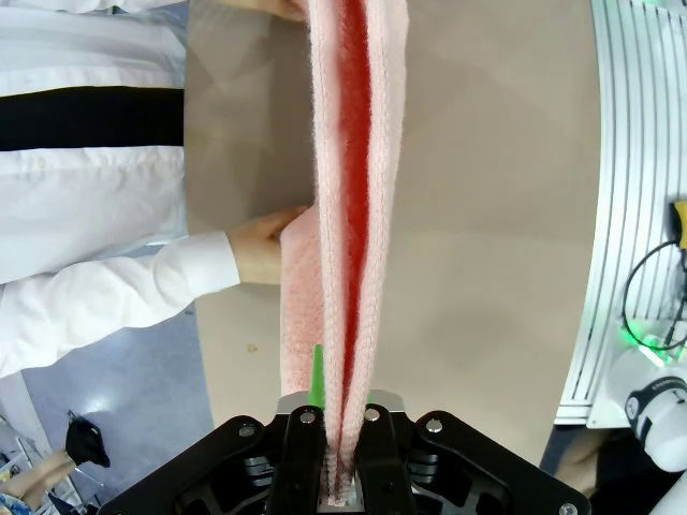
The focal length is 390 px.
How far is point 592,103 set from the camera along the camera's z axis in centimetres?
40.3

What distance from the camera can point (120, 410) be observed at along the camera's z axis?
201.8cm

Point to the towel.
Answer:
(349, 247)

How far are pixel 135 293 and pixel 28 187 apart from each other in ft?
0.59

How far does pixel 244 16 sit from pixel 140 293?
41.1 centimetres

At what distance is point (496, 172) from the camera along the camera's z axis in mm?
458

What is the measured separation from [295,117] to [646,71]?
609 millimetres

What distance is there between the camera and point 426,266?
509mm

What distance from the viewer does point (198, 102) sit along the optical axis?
52.4cm

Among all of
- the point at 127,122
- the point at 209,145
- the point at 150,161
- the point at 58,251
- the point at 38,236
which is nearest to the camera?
the point at 38,236

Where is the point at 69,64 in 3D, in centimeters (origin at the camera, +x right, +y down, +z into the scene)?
(-31.3, -22.9, 32.5)

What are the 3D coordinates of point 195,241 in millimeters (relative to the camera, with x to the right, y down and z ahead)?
(-172, -26, 436)

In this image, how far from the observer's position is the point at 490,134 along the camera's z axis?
448 mm

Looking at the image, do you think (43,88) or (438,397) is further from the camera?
(438,397)

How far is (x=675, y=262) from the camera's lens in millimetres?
529

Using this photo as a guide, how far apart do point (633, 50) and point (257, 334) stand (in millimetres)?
809

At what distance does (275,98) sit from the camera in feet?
1.63

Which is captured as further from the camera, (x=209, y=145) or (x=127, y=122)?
(x=209, y=145)
